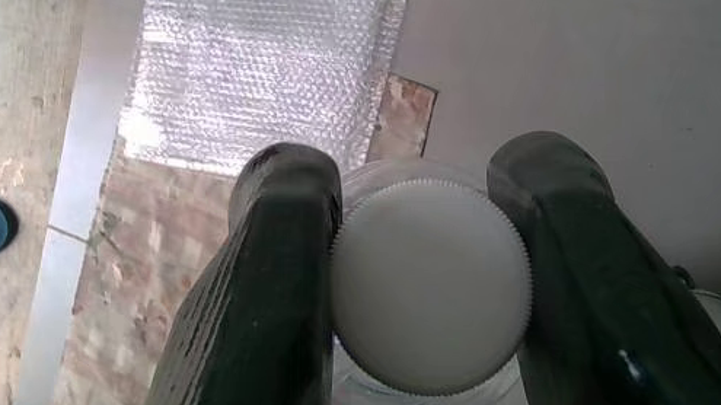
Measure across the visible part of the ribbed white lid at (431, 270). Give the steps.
True span ≈ 2.8 cm
Endpoints: (431, 178), (431, 395)
Span in pixels = 395 - 178 = 217 px
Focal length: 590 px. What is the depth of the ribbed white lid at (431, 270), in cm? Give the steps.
Distance = focal length × true span / span in pixels = 590 × 2.8 / 217 = 7.6 cm
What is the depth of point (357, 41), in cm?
64.9
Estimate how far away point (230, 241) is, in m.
0.08
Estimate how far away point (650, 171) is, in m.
0.57
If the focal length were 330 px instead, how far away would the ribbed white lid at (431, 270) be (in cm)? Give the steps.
Distance = focal length × true span / span in pixels = 330 × 2.8 / 217 = 4.3 cm
